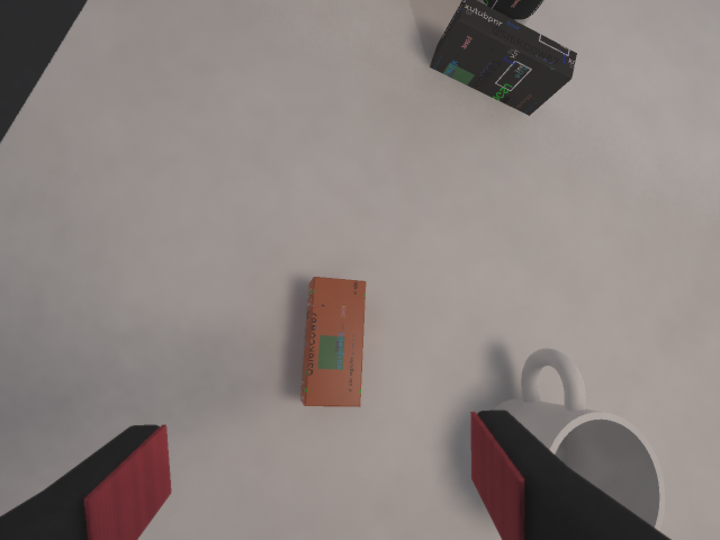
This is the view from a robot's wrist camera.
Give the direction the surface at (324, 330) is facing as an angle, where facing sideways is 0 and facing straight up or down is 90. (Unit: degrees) ~90°
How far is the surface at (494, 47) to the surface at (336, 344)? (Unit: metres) ~0.217 m
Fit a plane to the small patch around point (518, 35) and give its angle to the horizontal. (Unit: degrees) ~0°
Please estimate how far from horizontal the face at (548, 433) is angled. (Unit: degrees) ~89°
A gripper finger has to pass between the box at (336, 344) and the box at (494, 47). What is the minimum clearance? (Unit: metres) ~0.176 m
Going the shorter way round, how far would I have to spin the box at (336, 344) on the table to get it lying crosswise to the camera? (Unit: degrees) ~87°
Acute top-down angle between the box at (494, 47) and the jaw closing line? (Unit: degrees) ~21°
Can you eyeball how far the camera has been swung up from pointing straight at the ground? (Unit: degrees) ~17°
